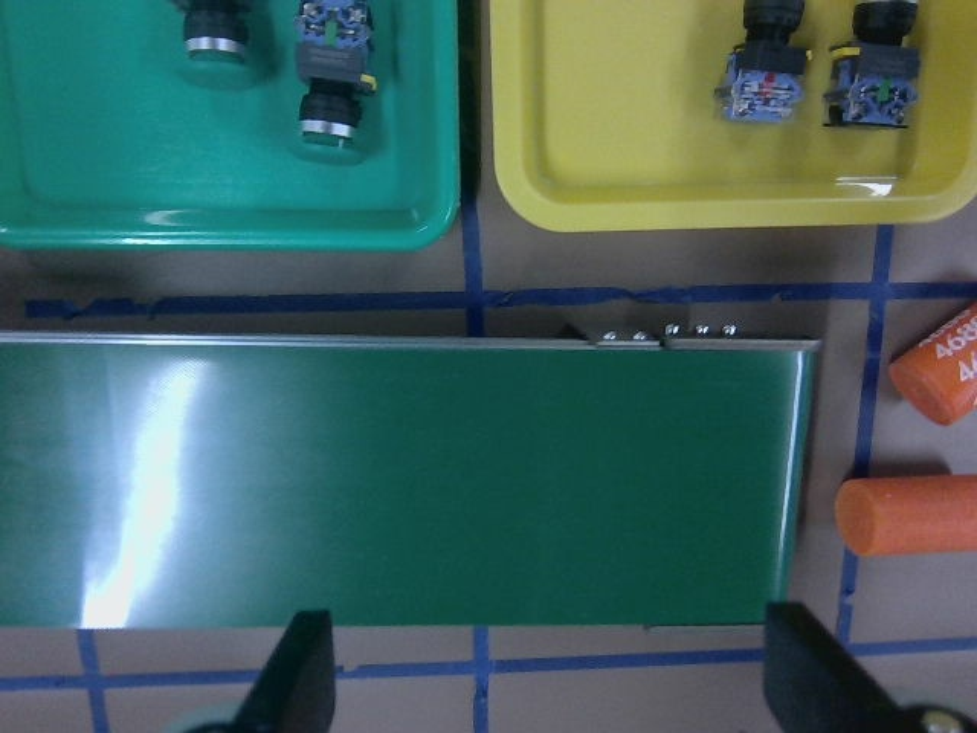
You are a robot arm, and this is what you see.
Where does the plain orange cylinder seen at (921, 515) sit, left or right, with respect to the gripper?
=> right
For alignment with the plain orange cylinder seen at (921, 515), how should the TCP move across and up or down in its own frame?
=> 0.239 meters to the right and 0.057 meters down
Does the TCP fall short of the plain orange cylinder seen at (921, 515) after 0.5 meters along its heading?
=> No
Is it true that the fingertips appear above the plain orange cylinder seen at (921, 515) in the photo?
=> No
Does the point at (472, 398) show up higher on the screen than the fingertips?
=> Yes
